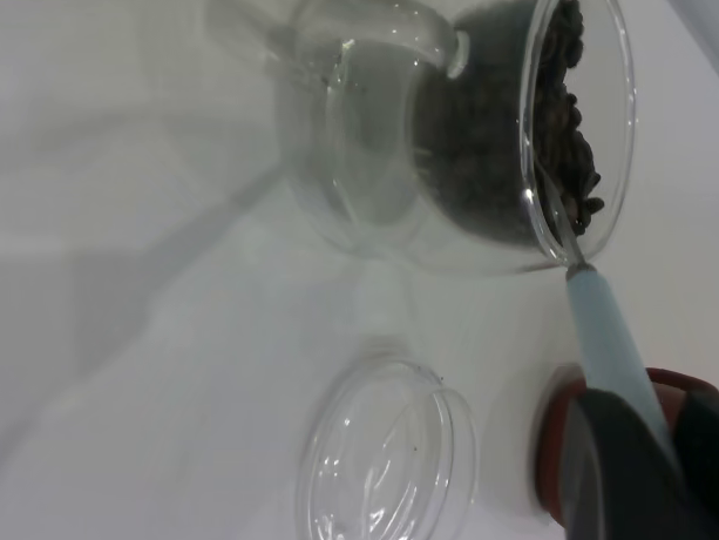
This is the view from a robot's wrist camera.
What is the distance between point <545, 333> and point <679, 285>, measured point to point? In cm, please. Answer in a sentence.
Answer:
From point <545, 333> to point <679, 285> it is 26.4 cm.
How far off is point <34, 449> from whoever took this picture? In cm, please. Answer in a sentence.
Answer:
The distance from the camera to point <34, 449> is 17.4 cm.
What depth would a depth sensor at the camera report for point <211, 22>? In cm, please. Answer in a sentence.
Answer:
The z-distance from the camera to point <211, 22> is 20.6 cm.
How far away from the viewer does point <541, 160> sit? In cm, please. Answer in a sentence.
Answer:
Looking through the camera, point <541, 160> is about 21.5 cm away.
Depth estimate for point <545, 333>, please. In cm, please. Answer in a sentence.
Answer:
Point <545, 333> sits 39.9 cm from the camera.
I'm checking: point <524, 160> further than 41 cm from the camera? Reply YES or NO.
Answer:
NO.
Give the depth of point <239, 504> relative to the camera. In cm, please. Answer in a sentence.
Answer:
In camera coordinates, point <239, 504> has a depth of 22.8 cm.
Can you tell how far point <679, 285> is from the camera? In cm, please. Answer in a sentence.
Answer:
Seen from the camera, point <679, 285> lies at a depth of 60.5 cm.
